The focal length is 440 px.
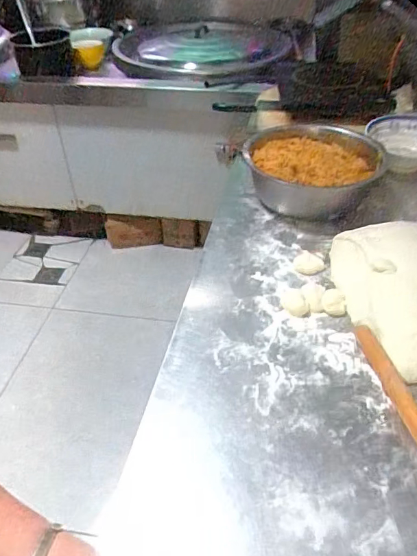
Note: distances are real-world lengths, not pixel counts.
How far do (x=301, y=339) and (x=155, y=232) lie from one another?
1578 mm

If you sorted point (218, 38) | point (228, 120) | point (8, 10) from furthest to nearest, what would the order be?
1. point (8, 10)
2. point (218, 38)
3. point (228, 120)

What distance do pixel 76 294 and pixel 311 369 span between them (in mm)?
1527

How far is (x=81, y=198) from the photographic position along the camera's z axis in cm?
205.5

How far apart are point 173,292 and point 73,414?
26.81 inches

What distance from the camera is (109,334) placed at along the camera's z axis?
178.2 centimetres

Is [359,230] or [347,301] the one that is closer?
[347,301]

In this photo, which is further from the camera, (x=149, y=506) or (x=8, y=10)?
(x=8, y=10)

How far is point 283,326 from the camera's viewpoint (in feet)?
2.27

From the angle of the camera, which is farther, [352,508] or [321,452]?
[321,452]

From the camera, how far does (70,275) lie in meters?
2.05

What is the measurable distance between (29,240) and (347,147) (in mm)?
1796

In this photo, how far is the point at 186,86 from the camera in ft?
5.32

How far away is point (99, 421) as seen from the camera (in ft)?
4.74

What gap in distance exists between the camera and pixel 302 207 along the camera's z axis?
0.91 m

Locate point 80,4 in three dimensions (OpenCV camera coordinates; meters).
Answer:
(-0.676, -1.444, 2.332)

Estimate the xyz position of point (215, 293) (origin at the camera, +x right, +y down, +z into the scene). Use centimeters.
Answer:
(1.2, 2.7, 76.2)

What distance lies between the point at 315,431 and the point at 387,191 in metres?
0.61

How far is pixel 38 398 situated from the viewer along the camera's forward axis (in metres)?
1.54

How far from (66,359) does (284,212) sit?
1.13 m

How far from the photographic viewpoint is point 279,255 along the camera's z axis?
2.728 feet

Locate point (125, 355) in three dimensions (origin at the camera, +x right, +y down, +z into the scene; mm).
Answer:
(-317, 299, 1694)

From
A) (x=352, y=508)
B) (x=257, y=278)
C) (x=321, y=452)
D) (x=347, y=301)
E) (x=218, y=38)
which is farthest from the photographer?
(x=218, y=38)
